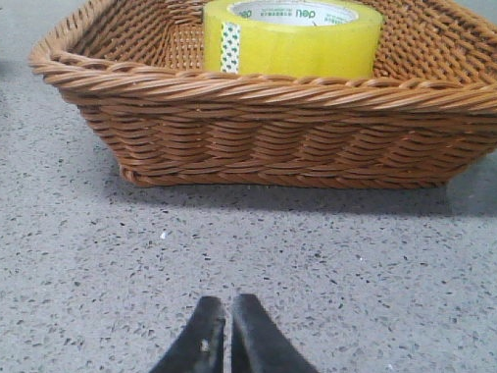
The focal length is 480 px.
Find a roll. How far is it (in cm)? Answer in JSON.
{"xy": [323, 38], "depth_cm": 26.3}
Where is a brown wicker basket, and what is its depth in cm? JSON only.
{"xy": [454, 88], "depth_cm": 19.4}
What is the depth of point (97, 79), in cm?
18.6
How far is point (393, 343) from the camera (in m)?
0.171
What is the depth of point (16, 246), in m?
0.205
